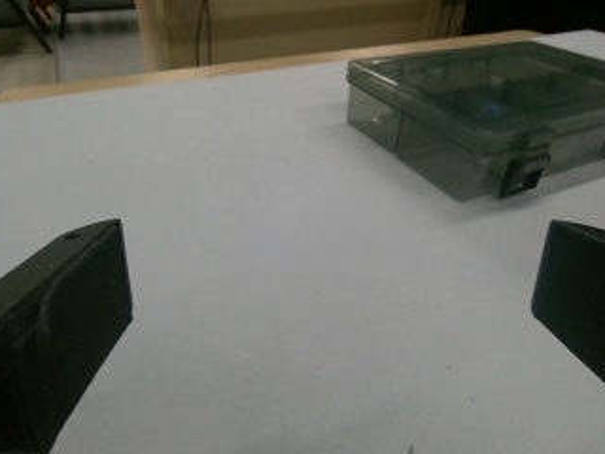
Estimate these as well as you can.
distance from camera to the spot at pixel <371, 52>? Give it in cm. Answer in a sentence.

The depth is 57.6 cm.

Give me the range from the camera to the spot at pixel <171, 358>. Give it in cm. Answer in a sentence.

Its depth is about 15.2 cm.

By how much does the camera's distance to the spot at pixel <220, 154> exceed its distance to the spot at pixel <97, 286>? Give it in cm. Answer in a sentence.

The spot at pixel <220, 154> is farther by 20.2 cm.

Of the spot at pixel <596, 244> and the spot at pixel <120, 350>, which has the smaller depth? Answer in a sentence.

The spot at pixel <596, 244> is nearer.

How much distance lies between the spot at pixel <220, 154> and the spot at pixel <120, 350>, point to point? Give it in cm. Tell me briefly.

Approximately 15.8 cm.

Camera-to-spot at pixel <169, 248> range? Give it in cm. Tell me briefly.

Depth: 20.0 cm.

